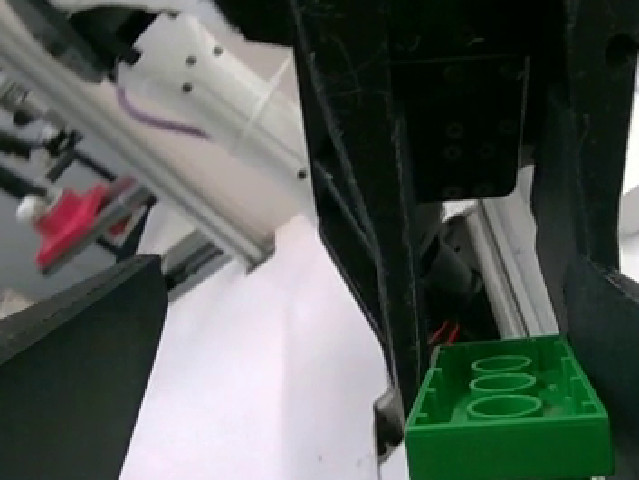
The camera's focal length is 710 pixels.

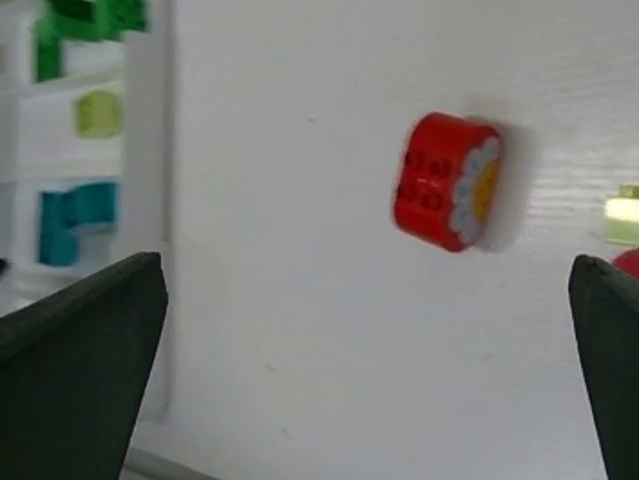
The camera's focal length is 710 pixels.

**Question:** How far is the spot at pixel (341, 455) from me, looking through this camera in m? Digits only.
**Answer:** 0.425

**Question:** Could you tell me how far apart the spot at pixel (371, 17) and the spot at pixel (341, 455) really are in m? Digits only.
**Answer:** 0.254

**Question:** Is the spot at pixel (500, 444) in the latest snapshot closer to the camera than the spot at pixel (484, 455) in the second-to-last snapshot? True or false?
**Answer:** False

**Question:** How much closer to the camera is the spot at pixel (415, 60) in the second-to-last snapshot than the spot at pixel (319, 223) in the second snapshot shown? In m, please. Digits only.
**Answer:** 0.254

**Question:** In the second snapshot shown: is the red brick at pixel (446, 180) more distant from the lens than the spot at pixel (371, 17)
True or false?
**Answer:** False

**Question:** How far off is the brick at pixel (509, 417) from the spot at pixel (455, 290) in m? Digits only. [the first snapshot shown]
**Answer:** 0.477

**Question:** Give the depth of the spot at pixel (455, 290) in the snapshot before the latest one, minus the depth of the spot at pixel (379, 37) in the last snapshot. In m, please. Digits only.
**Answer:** 0.186

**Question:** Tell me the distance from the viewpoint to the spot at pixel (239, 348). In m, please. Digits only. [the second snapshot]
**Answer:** 0.488

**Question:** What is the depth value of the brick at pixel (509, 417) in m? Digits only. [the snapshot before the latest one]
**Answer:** 0.110

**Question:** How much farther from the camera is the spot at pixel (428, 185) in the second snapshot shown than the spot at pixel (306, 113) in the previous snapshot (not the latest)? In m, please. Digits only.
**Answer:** 0.138

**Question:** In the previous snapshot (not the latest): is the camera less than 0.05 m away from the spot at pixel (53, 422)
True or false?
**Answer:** False

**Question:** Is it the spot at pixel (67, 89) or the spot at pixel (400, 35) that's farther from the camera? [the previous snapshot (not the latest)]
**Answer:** spot at pixel (67, 89)

